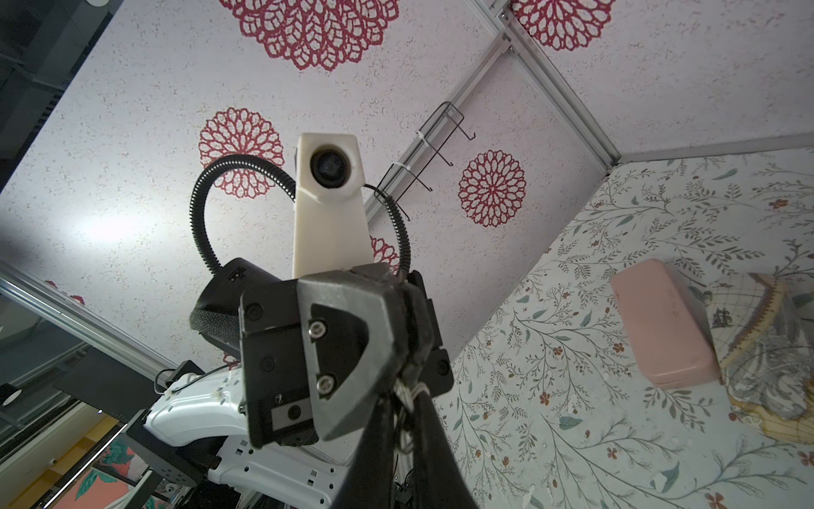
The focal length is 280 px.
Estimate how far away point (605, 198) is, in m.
0.603
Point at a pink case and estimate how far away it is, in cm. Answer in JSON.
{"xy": [674, 354], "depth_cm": 31.5}
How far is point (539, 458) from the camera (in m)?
0.391
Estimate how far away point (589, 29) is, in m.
0.503
